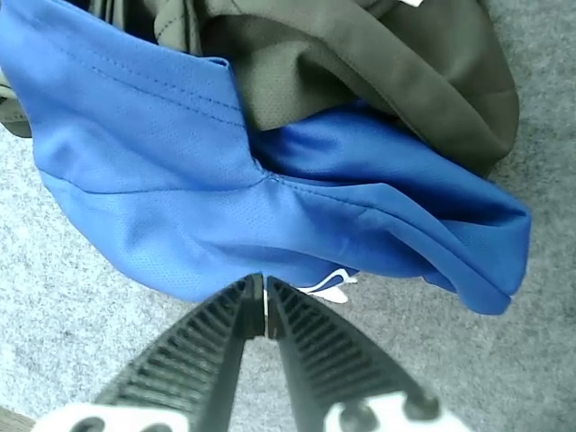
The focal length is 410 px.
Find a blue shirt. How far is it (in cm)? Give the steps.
Location: (180, 180)
Edges: (29, 117), (518, 286)
Apparent size = sqrt((518 - 29)^2 + (286 - 117)^2) = 517 px
True size ≈ 22.6 cm
Distance = focal length * true size / apparent size = 410 * 22.6 / 517 = 17.9 cm
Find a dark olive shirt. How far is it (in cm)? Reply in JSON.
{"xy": [360, 54], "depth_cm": 14.3}
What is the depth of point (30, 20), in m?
0.141
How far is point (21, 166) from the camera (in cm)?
28.7
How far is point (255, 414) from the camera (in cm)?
27.2
